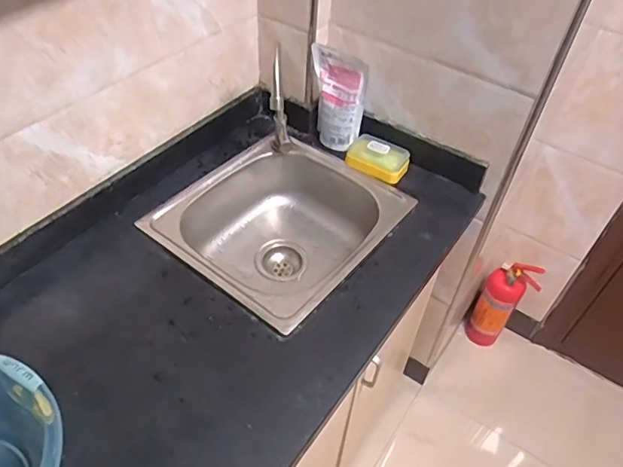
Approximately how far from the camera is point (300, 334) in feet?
2.557

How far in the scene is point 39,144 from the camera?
771 mm

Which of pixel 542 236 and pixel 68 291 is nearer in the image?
pixel 68 291

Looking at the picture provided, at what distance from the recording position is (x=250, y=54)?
109.5cm

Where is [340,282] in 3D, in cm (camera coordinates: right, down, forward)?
(4.8, 8.3, 85.5)

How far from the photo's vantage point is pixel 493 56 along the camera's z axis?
2.891 ft

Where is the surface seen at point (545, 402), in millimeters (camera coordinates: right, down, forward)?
(760, 551, 1648)

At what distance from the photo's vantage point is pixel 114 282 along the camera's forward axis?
2.726 ft

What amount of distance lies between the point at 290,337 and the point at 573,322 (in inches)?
48.97

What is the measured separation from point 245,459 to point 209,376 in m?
0.130

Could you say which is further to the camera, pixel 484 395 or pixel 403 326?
pixel 484 395

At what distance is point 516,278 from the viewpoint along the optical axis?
1517 millimetres

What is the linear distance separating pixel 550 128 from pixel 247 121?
2.521 ft

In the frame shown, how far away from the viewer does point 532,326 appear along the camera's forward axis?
1.739m

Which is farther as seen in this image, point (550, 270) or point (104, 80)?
point (550, 270)

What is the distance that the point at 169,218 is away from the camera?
92.7 cm

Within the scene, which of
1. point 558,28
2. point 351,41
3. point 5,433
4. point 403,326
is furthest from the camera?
point 403,326

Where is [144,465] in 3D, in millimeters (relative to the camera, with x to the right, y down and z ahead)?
(-214, 296, 647)

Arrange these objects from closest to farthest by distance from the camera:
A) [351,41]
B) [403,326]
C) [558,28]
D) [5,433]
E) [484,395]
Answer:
[5,433]
[558,28]
[351,41]
[403,326]
[484,395]

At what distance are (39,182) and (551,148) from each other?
3.920ft

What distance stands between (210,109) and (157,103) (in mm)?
158

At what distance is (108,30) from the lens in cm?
79.0

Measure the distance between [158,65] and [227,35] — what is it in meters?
0.174
